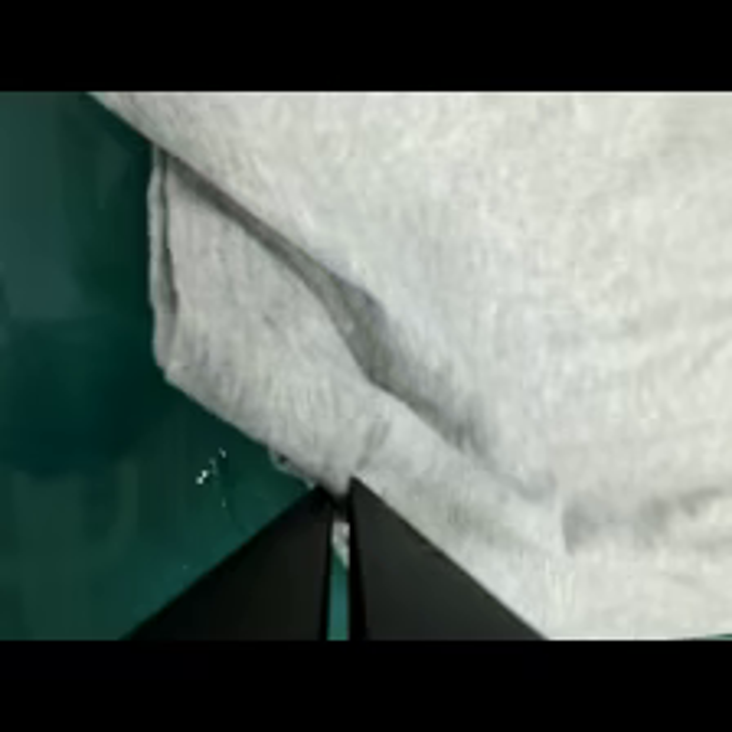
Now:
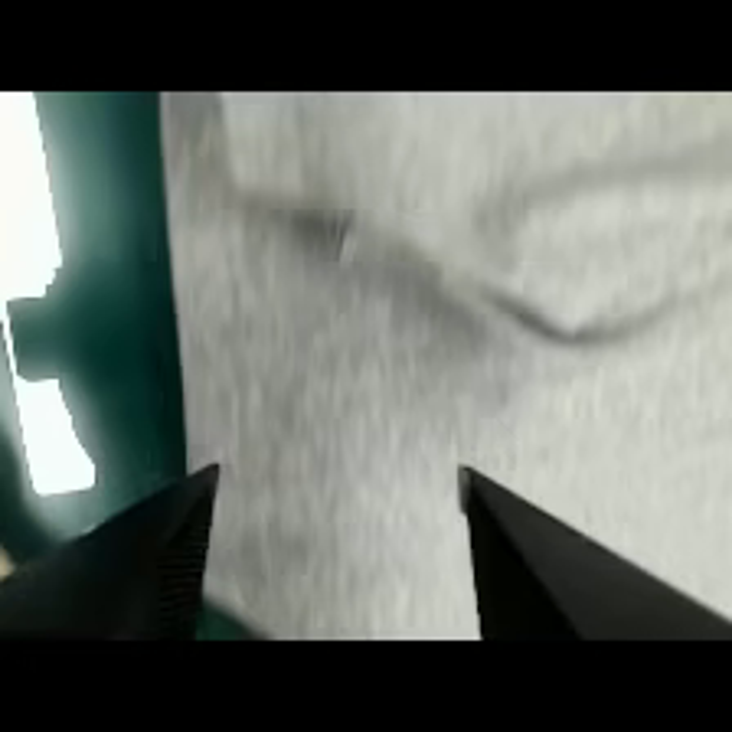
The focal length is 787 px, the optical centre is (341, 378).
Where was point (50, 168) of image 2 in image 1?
out of view
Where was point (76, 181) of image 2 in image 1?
out of view
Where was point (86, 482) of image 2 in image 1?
out of view
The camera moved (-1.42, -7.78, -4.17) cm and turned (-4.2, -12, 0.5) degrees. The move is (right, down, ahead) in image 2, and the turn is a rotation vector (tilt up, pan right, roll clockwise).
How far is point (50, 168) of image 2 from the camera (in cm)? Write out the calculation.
In image 1: out of view, so can't triangulate
Depth ≈ 20.9 cm
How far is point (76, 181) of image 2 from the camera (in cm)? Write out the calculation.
In image 1: out of view, so can't triangulate
Depth ≈ 21.1 cm
